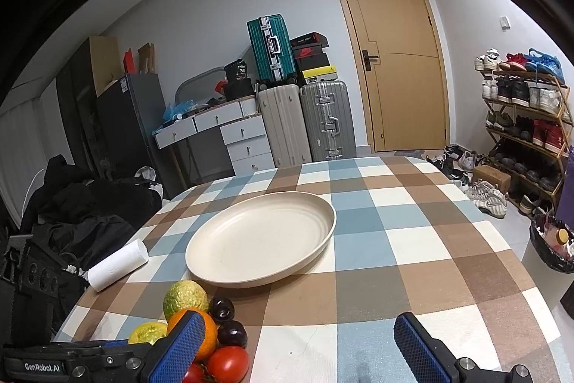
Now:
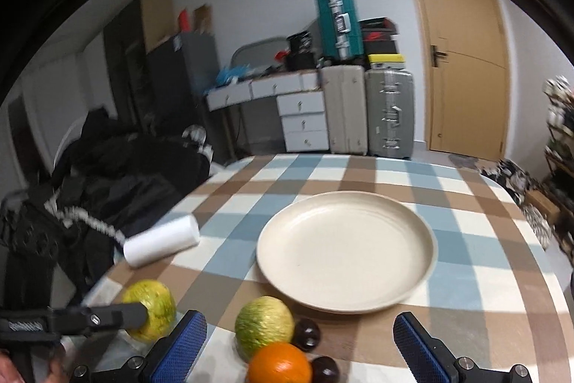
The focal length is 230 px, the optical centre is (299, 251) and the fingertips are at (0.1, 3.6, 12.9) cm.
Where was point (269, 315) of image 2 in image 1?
[182, 291]
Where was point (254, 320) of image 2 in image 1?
[173, 296]
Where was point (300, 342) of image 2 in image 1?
[214, 314]
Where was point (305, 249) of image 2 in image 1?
[228, 247]
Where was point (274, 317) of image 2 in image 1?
[187, 292]
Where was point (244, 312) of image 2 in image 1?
[167, 293]
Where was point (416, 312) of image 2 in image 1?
[323, 277]
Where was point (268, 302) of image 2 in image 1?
[184, 282]
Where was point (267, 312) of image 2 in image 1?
[182, 289]
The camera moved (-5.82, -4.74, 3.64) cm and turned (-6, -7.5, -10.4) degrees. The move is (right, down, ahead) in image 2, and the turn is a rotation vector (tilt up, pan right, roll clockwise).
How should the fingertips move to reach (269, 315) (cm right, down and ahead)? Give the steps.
Same point in image 1: (182, 291)
Lens distortion: significant, but it mostly cancels in the depth
With the camera's turn undone = (182, 291) rotated by (6, 7.5, 10.4) degrees = (216, 247)
Parallax in y = 247 - 315 = -68 px
Pixels from centre = 247 - 251 = -4 px
Depth = (focal length * move down - pixels from centre * move ahead) / parallax = (230 * (-4.74) - (-4) * 3.64) / (-68) = (-1090.2 - (-14.56)) / (-68) = -1075.64 / (-68) = 15.8 cm
Right of the camera ~ -2.2 cm
Down from the camera ~ 4.6 cm
From the fingertips = (right, down, depth) - fingertips = (-2.2, 4.6, 15.8) - (0.1, 3.6, 12.9) = (-2.3, 1.0, 2.9) cm
Would closing now pinch that exact spot? no
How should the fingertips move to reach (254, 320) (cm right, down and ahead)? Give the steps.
Same point in image 1: (173, 296)
Lens distortion: significant, but it mostly cancels in the depth
With the camera's turn undone = (173, 296) rotated by (6, 7.5, 10.4) degrees = (207, 250)
Parallax in y = 250 - 320 = -70 px
Pixels from centre = 250 - 251 = -1 px
Depth = (focal length * move down - pixels from centre * move ahead) / parallax = (230 * (-4.74) - (-1) * 3.64) / (-70) = (-1090.2 - (-3.64)) / (-70) = -1086.56 / (-70) = 15.5 cm
Right of the camera ~ -3.2 cm
Down from the camera ~ 4.9 cm
From the fingertips = (right, down, depth) - fingertips = (-3.2, 4.9, 15.5) - (0.1, 3.6, 12.9) = (-3.3, 1.3, 2.6) cm
Would closing now pinch that exact spot? no
